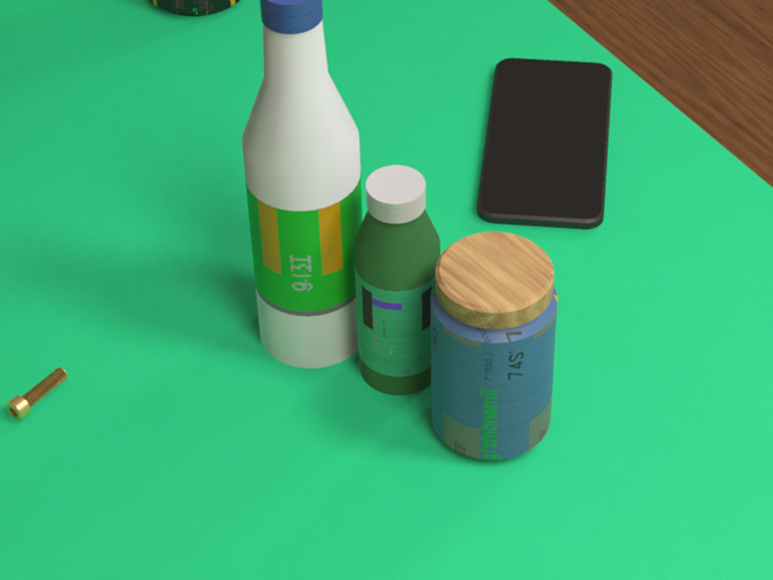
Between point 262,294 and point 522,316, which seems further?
point 262,294

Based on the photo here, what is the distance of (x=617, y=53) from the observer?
2.317 meters

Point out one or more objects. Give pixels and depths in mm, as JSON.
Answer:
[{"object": "bolt", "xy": [35, 395], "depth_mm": 1019}, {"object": "phone", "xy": [547, 144], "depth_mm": 1163}]

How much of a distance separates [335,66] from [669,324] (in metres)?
0.310

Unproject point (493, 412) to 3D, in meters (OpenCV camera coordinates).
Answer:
(0.054, 0.062, 0.957)

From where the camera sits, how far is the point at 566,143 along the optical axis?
116.3 centimetres

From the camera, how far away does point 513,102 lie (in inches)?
46.99

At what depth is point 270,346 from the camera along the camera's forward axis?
3.427 feet

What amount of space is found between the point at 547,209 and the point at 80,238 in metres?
0.277

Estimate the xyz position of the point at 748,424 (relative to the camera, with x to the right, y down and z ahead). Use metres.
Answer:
(0.192, 0.071, 1.004)

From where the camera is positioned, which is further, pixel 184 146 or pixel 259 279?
pixel 184 146

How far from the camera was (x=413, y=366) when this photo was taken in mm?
1010

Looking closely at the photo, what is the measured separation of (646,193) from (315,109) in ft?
0.931

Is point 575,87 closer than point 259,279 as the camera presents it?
No

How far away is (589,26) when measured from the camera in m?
2.357

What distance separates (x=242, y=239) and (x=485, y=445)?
226 millimetres

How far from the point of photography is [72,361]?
1.049 m

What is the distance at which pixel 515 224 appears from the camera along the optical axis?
1.120m
